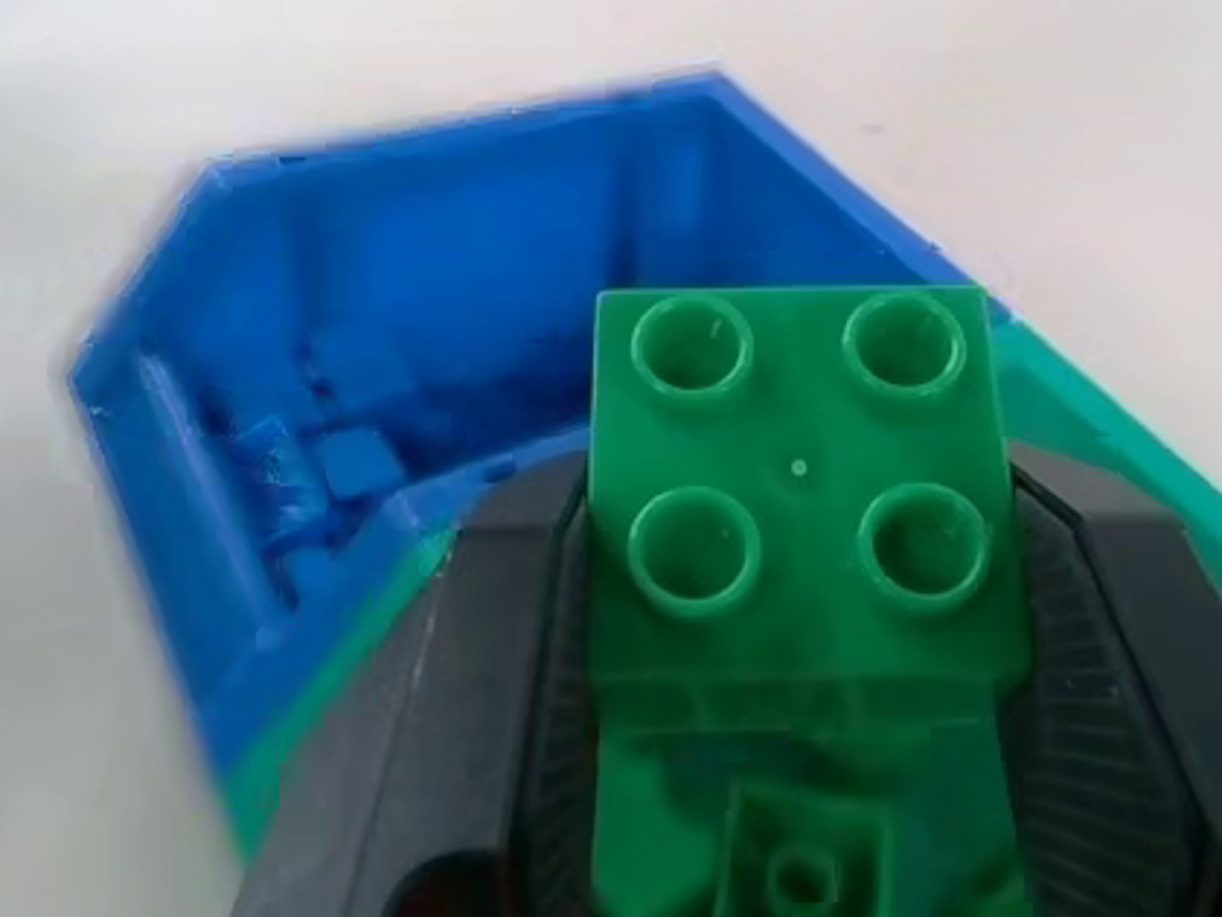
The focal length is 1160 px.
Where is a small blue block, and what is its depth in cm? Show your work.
Pixel: (359, 464)
Edges: (325, 475), (394, 452)
Span in the image = sqrt((394 - 325)**2 + (475 - 452)**2) = 73 px
Physical span ~ 1.6 cm
Distance from the camera = focal length * physical span / span in the image = 1160 * 1.6 / 73 = 25.4 cm
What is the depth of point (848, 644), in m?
0.080
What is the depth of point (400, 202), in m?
0.285
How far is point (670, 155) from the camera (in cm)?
32.5
